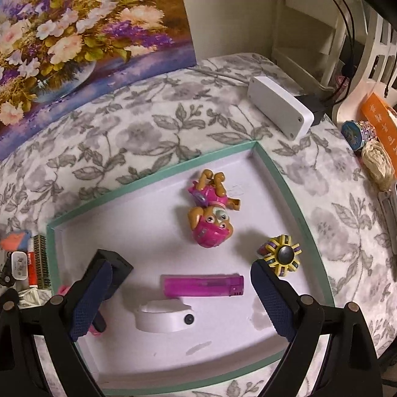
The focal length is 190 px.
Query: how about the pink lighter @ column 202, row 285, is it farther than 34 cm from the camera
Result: no
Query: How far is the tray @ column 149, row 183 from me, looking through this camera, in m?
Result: roughly 0.209 m
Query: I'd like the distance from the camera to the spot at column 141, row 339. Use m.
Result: roughly 0.157 m
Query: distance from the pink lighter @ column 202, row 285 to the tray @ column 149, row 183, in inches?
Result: roughly 4.9 in
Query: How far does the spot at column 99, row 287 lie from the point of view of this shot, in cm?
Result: roughly 8.2 cm
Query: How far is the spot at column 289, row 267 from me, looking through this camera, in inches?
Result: roughly 5.8 in
